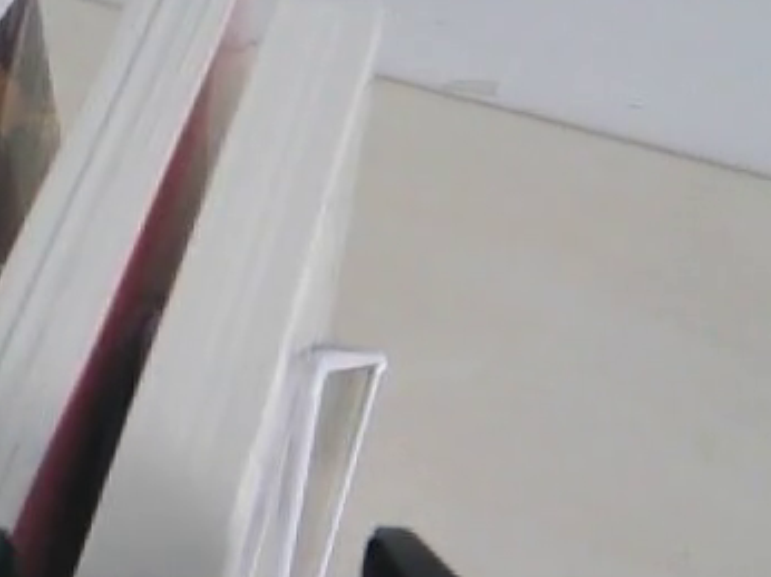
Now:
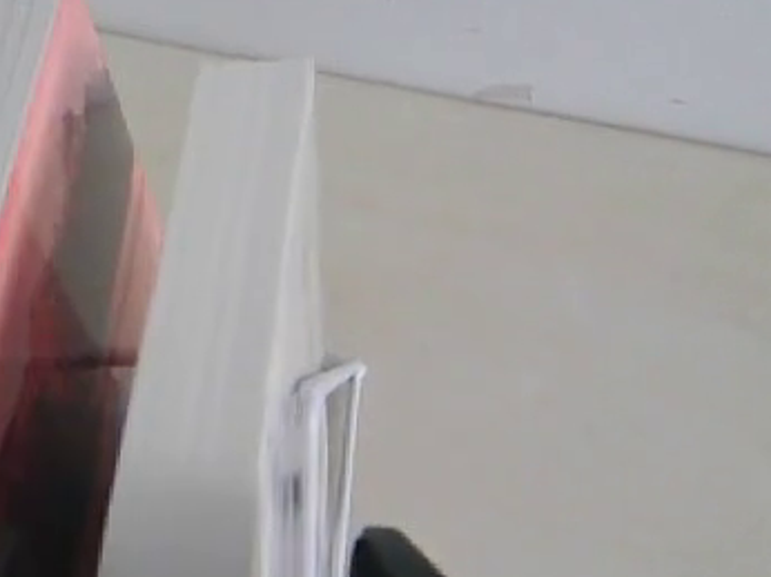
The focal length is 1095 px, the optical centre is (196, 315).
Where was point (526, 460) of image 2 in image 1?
[461, 436]
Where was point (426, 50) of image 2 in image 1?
[402, 40]
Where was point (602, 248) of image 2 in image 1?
[553, 243]
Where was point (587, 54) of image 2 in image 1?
[552, 55]
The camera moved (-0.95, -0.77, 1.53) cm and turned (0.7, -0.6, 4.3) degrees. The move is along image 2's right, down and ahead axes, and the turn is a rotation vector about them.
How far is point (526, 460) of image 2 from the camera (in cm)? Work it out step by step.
Same point in image 1: (461, 436)
Lens distortion: small
Corrected for the turn = (461, 436) rotated by (-0.7, 0.6, -4.3) degrees = (482, 429)
Shift in x = 482 − 526 = -44 px
Pixels from centre = 482 − 196 = 286 px
Depth = (focal length × move right − pixels from centre × move ahead) ÷ shift = (1095 × (-0.95) − 286 × 1.53) ÷ (-44) = (-1040.25 − 437.58) ÷ (-44) = -1477.83 ÷ (-44) = 33.6 cm
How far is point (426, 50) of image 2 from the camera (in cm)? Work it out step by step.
Same point in image 1: (402, 40)
Lens distortion: small
Corrected for the turn = (402, 40) rotated by (-0.7, 0.6, -4.3) degrees = (393, 39)
Shift in x = 393 − 426 = -33 px
Pixels from centre = 393 − 196 = 197 px
Depth = (focal length × move right − pixels from centre × move ahead) ÷ shift = (1095 × (-0.95) − 197 × 1.53) ÷ (-33) = (-1040.25 − 301.41) ÷ (-33) = -1341.66 ÷ (-33) = 40.7 cm
